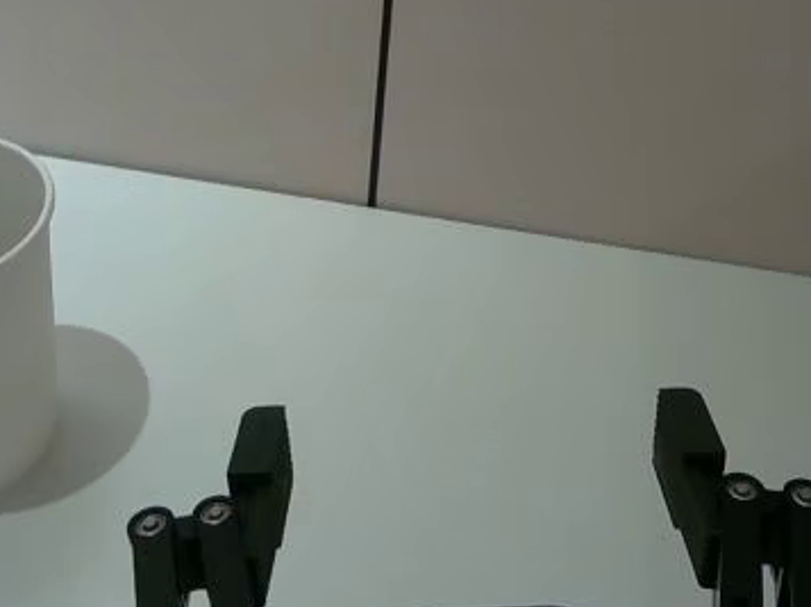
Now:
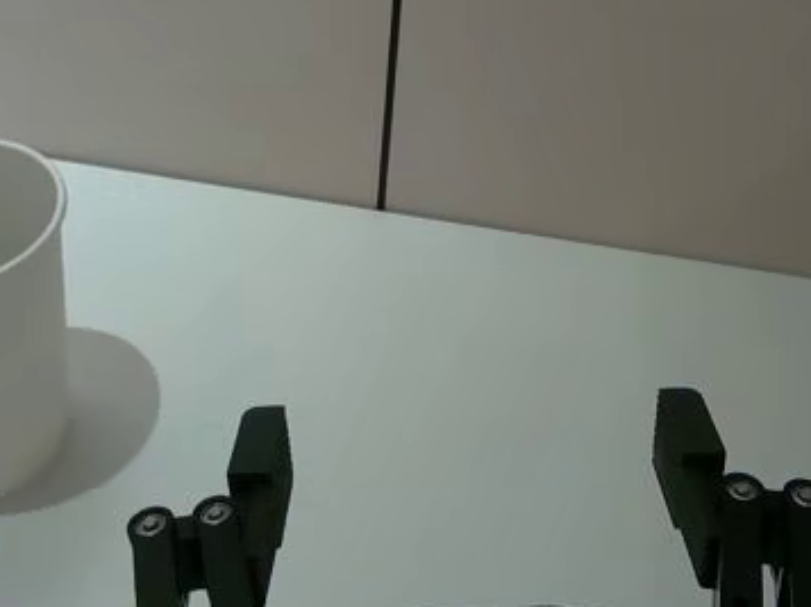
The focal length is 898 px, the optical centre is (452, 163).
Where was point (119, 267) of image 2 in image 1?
[108, 264]
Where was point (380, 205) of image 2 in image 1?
[371, 202]
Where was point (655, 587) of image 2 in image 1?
[655, 586]
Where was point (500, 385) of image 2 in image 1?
[492, 382]
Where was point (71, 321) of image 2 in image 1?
[58, 318]
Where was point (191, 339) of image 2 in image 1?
[181, 337]
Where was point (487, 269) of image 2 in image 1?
[478, 266]
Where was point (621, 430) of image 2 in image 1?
[613, 428]
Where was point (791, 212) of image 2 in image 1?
[783, 209]
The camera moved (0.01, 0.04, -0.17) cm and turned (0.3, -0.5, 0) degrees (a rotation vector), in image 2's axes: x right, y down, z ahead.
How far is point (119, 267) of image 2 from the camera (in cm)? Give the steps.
Same point in image 1: (108, 264)
Lens distortion: small
With the camera's turn undone = (108, 264) rotated by (-0.3, 0.5, 0) degrees = (117, 268)
Parallax in x = 117 - 119 = -2 px, too small to triangulate
Depth ≈ 43.7 cm
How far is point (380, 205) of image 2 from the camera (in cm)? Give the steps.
Same point in image 1: (371, 202)
Lens distortion: small
With the camera's turn undone = (371, 202) rotated by (-0.3, 0.5, 0) degrees = (379, 207)
Parallax in y = 207 - 205 = 2 px, too small to triangulate
Depth ≈ 49.1 cm
